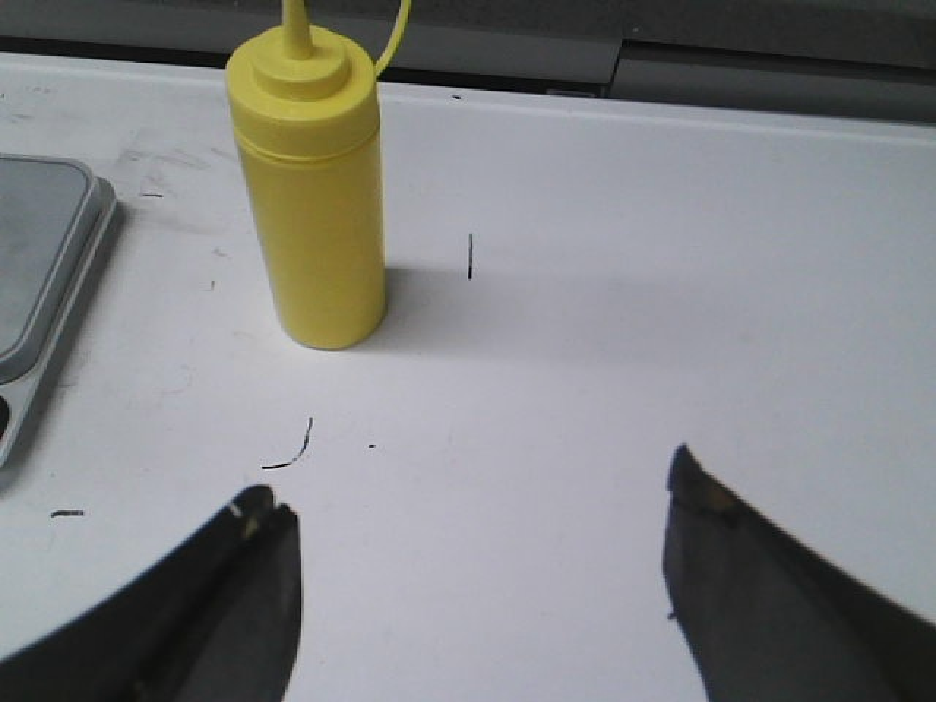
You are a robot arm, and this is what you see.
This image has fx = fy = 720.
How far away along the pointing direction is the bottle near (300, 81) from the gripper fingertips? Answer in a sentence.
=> Counting only the direction the gripper points, the bottle near (300, 81) is ahead of the jaw tips by 19.5 centimetres.
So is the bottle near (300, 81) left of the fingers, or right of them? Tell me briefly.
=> Measured against the claw, the bottle near (300, 81) lies left.
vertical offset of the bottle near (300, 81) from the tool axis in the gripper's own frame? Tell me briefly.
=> Move the gripper 6.4 centimetres up.
